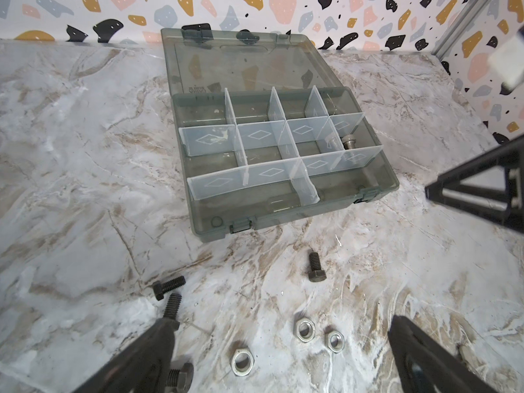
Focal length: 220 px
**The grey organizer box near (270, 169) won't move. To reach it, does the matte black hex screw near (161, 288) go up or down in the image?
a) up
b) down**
a

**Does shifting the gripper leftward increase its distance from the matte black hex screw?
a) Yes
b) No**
b

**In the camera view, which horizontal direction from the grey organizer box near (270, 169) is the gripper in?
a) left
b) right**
b

